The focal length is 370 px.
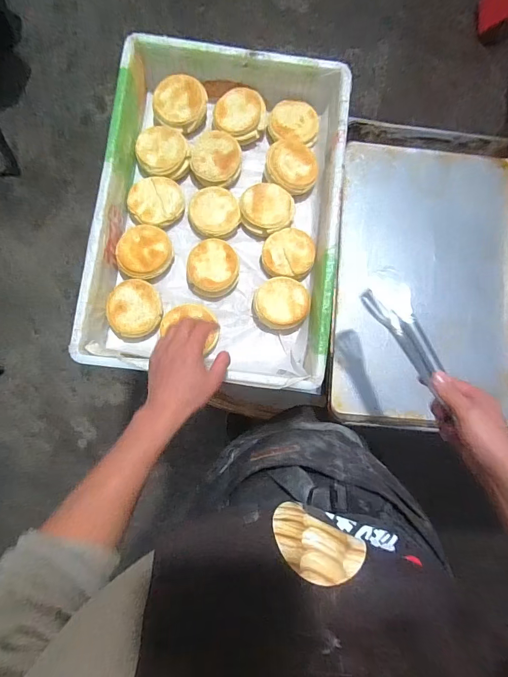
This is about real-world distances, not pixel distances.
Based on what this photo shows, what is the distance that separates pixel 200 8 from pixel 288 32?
17.10 inches

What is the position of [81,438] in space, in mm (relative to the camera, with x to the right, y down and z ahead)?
(-686, 399, 1465)

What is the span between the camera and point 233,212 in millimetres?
707

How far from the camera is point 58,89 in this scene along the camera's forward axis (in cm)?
160.5

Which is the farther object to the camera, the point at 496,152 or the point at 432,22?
the point at 432,22

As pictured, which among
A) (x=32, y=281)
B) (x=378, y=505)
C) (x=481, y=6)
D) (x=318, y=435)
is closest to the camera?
(x=378, y=505)

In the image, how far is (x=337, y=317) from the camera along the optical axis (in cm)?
72.5

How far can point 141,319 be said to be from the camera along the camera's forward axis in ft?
2.18

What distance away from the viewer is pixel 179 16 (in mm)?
1715

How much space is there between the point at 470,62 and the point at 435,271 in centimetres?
184.1

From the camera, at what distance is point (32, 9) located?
163.5cm

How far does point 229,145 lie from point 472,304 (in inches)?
23.01

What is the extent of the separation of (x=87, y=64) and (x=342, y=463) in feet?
6.49

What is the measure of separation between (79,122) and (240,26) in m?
0.90

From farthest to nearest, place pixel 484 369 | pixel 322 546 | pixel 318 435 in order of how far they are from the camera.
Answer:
1. pixel 484 369
2. pixel 318 435
3. pixel 322 546

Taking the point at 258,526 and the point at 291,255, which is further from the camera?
the point at 291,255

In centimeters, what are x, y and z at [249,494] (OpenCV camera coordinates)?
(-0.5, 18.7, 44.2)

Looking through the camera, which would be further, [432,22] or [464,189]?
[432,22]

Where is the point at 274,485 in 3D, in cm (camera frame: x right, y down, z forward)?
(2.5, 17.7, 44.3)

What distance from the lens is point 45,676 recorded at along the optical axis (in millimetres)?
208

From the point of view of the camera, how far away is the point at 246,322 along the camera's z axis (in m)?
0.71

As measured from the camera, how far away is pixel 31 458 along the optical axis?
150.8 centimetres

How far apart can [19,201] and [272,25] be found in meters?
1.46
